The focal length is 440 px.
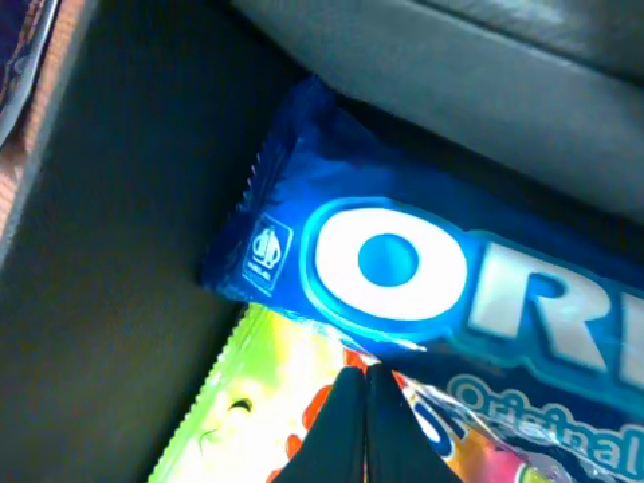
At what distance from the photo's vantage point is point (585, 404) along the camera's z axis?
0.077 meters

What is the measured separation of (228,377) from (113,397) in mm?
36

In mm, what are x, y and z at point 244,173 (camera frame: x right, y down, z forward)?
(-18, -16, 107)

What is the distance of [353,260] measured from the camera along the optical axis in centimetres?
9.4

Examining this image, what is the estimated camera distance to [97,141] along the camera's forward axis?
0.070 metres

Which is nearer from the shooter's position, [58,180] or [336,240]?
[58,180]

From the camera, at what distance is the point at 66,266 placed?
3.02 inches

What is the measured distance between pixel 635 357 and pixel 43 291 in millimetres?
106

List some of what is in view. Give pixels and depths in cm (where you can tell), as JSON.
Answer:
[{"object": "Haribo packet", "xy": [235, 411]}, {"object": "Oreo packet", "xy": [471, 281], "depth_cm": 8.7}]

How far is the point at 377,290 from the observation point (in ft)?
0.300

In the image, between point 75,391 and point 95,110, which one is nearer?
point 95,110

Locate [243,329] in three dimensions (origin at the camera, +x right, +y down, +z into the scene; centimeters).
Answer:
(-2.3, 2.6, 13.2)

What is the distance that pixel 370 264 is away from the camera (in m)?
0.093

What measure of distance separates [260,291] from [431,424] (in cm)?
5.1

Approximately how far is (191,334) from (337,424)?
0.210 feet

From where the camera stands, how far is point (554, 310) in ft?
0.273

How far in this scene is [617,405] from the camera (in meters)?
0.076
